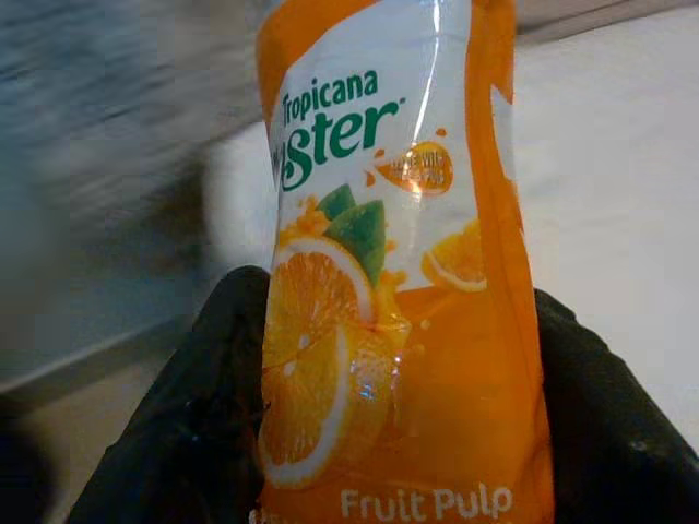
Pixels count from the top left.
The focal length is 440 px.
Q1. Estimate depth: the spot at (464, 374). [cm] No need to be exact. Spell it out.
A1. six centimetres

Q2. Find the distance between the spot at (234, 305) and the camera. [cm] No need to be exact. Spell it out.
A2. eight centimetres

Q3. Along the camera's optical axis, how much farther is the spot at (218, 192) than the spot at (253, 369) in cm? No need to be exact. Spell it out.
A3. twenty-two centimetres

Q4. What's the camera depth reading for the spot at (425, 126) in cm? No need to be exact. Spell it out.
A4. seven centimetres

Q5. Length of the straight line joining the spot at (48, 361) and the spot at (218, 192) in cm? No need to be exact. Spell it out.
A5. seventy-three centimetres

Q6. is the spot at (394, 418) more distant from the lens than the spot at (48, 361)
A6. no

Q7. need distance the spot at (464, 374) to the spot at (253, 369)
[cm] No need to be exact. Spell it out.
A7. three centimetres

